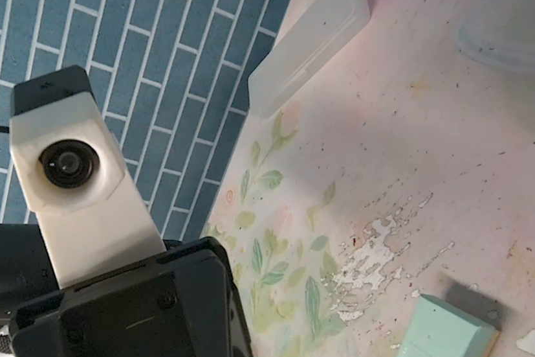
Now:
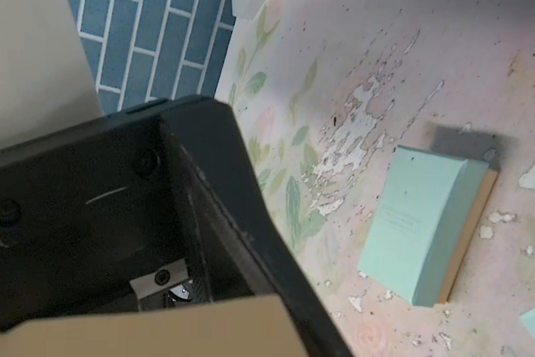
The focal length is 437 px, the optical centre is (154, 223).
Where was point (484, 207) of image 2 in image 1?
[488, 355]
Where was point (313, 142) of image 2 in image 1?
[333, 253]
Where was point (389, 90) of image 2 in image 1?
[405, 233]
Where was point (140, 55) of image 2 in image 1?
[158, 133]
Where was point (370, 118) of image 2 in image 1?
[388, 250]
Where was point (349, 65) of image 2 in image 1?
[368, 198]
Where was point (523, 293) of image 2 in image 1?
out of view
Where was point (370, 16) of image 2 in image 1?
[387, 163]
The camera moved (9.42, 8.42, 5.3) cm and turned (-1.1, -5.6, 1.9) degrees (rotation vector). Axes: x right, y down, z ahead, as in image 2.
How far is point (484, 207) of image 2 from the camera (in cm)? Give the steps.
In image 1: (488, 355)
Lens distortion: small, but non-square pixels can throw off triangulation
Estimated depth: about 24.3 cm
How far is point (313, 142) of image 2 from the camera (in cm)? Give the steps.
In image 1: (333, 253)
Lens distortion: small, but non-square pixels can throw off triangulation
Estimated depth: about 40.2 cm
